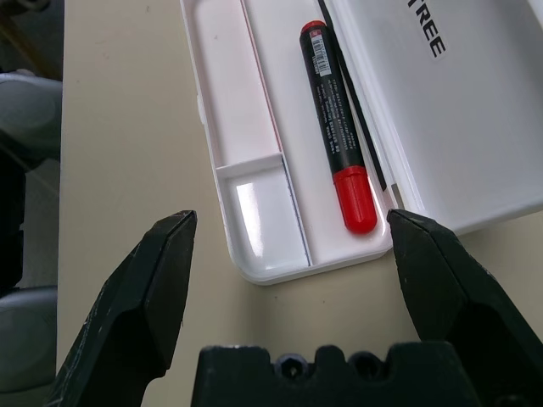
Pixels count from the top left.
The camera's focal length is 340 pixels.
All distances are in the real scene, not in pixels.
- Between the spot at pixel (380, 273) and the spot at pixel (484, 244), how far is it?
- around 53 millimeters
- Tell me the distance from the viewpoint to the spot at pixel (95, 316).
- around 71 millimeters
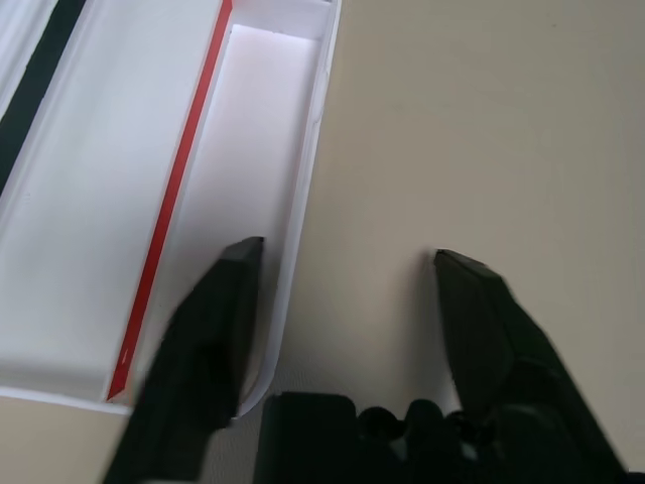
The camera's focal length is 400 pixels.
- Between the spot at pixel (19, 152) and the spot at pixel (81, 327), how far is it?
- around 52 millimeters
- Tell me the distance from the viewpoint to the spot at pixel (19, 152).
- around 109 millimeters
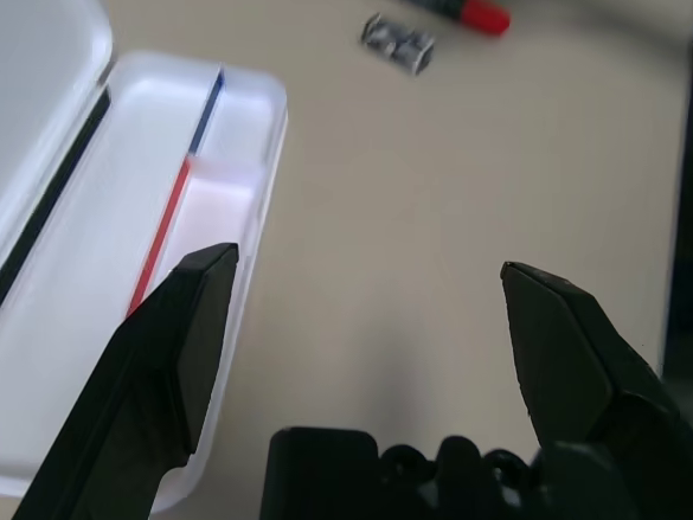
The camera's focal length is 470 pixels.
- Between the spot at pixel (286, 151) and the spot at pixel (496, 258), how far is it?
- around 110 millimeters
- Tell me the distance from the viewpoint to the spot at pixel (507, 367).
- around 186 millimeters
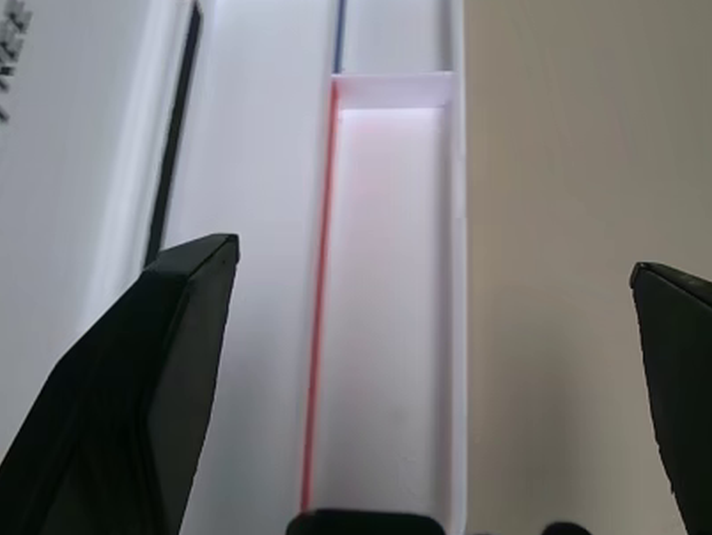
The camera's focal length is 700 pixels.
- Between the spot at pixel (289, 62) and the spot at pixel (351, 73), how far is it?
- around 20 millimeters
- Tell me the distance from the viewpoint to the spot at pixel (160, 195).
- around 205 millimeters
